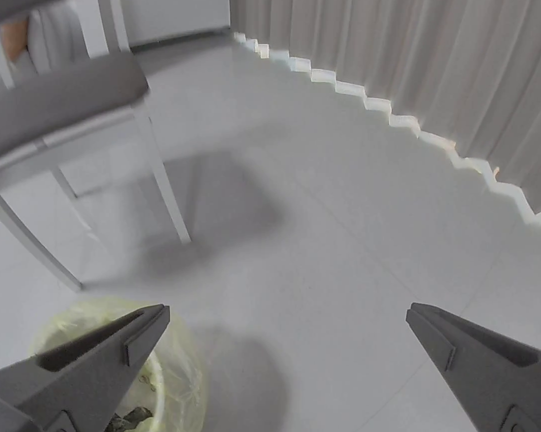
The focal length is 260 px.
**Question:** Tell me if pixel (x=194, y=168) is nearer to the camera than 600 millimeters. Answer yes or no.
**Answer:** No.

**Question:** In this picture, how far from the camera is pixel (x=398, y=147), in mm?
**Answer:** The depth is 989 millimeters.

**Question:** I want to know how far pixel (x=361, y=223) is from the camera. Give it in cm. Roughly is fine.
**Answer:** I'd estimate 75 centimeters.

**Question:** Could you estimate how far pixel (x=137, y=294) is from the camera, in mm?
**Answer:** Somewhere near 612 millimeters.

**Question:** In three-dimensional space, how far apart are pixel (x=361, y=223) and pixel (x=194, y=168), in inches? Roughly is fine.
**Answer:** roughly 24 inches

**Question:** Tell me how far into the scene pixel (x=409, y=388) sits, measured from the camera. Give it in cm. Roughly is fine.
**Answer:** It's roughly 47 centimeters from the lens.

